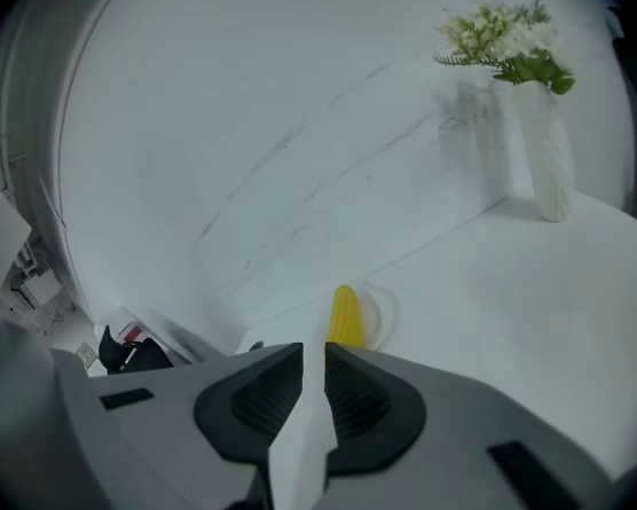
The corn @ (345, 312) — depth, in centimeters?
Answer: about 28.7 cm
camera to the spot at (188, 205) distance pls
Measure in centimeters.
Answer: about 35.0 cm
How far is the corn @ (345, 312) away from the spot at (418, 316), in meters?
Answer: about 0.118 m
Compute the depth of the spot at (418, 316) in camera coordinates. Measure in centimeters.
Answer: about 23.2 cm
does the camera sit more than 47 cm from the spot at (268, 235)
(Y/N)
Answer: N
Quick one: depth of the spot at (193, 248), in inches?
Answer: about 16.3 in
